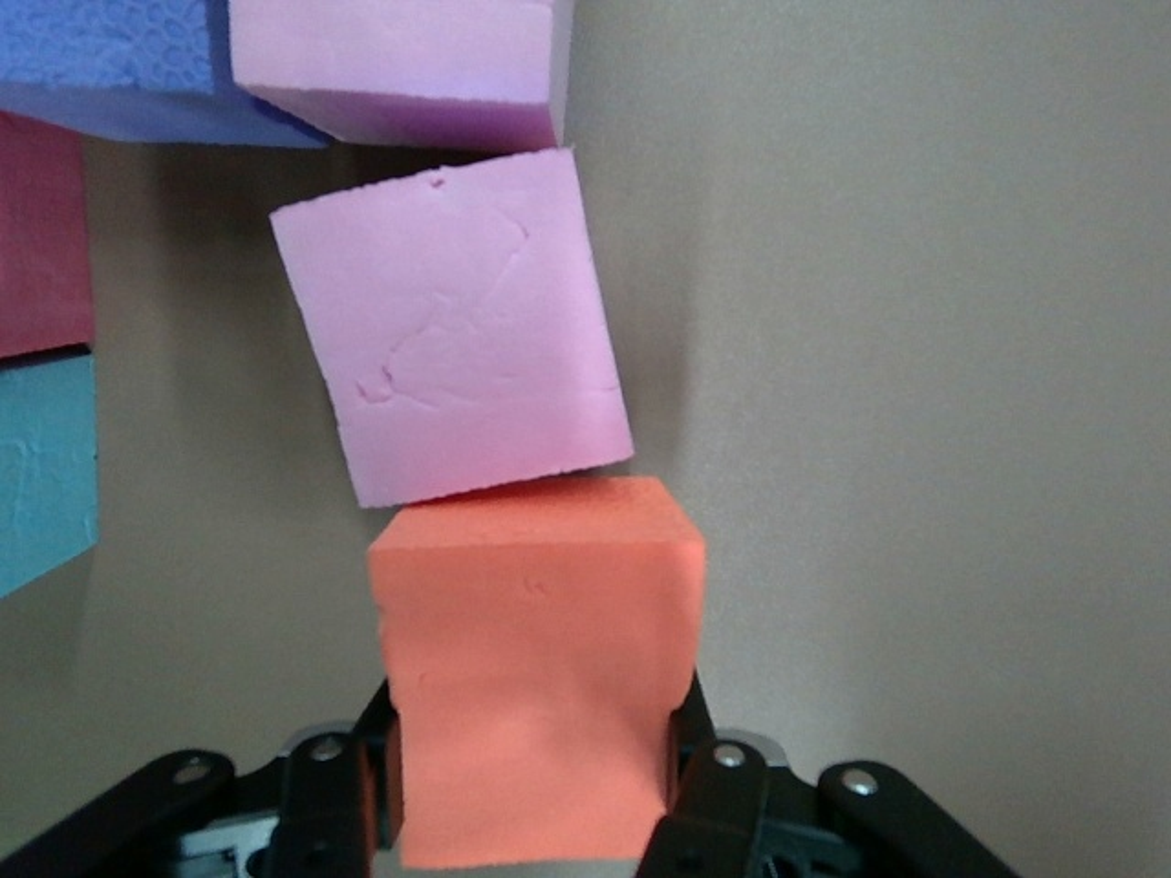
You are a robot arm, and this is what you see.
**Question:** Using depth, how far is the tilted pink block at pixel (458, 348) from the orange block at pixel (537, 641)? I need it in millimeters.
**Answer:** Somewhere around 58 millimeters.

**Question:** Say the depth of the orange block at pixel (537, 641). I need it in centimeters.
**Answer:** I'd estimate 12.4 centimeters.

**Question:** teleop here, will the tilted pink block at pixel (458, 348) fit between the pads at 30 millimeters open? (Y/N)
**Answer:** N

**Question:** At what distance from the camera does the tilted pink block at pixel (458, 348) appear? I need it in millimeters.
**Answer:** 140 millimeters from the camera.

